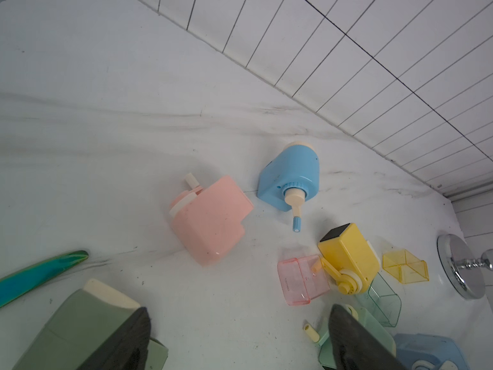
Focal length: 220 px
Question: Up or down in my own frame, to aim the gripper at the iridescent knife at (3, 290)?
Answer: down

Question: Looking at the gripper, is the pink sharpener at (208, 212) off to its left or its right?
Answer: left

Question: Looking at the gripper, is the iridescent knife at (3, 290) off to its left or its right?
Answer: left

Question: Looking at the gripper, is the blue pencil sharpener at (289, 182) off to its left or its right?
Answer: right

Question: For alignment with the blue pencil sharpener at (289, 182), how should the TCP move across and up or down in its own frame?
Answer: 7.5 centimetres to the right; 2.6 centimetres down

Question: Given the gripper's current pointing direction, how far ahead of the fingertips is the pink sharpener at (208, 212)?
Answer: 12.5 centimetres

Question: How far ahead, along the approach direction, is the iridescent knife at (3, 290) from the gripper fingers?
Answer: 5.4 centimetres

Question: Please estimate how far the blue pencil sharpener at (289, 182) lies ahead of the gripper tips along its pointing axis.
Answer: 18.9 centimetres

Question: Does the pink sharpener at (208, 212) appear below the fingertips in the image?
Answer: no

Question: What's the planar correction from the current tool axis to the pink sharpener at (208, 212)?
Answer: 2.3 centimetres to the left; 2.8 centimetres down

